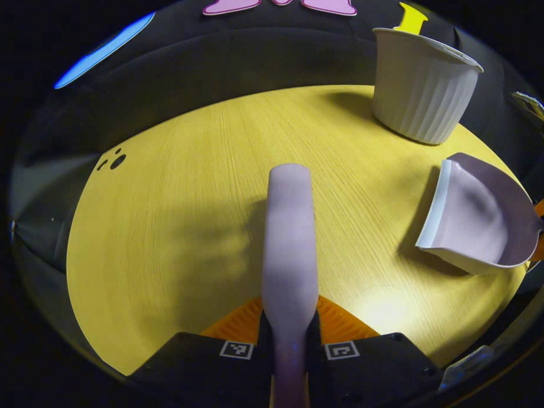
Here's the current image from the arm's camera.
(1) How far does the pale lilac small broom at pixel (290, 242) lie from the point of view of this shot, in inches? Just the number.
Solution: 4.9
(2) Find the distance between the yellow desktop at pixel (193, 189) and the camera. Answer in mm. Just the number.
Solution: 239
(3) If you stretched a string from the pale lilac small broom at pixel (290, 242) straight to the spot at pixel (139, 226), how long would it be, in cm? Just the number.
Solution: 21.8
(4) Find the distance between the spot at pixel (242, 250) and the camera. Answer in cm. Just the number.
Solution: 18.4
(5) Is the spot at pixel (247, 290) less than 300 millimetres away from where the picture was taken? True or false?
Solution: True.
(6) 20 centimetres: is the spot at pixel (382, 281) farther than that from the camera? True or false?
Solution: False.
